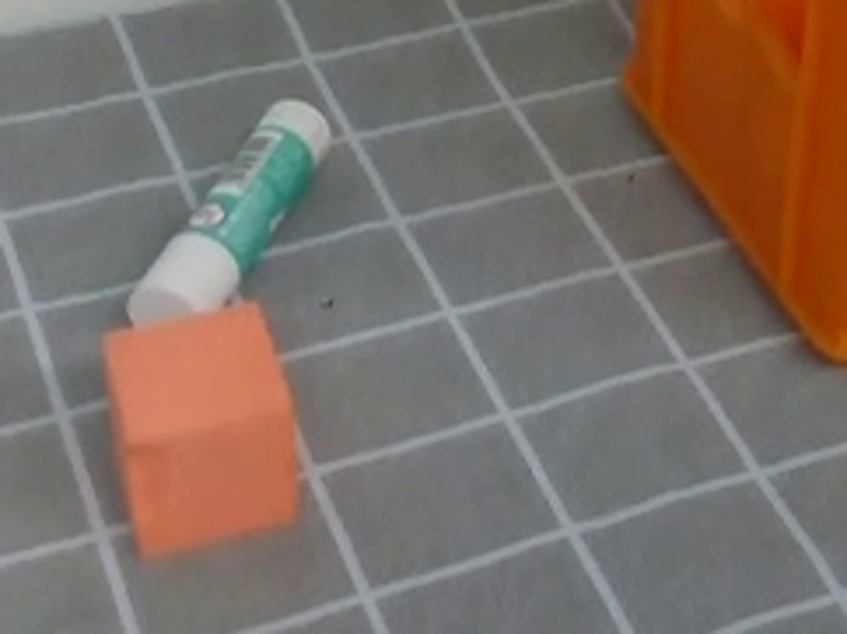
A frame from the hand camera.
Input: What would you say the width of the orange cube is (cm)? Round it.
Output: 4 centimetres
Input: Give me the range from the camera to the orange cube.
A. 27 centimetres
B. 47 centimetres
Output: B.
